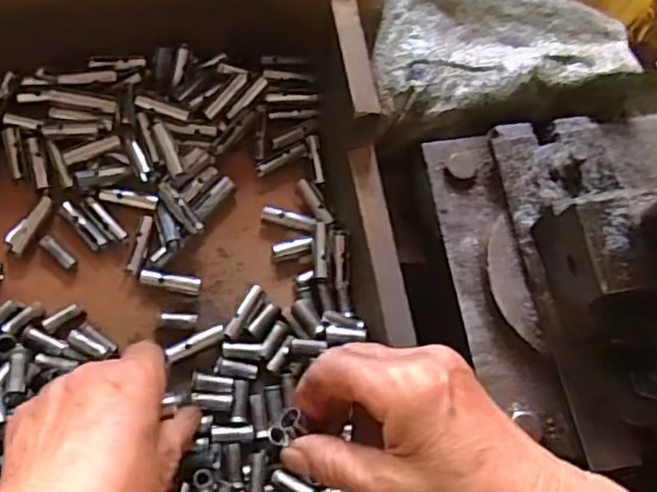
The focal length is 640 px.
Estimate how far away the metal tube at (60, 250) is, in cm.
38.8
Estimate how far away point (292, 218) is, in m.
0.415
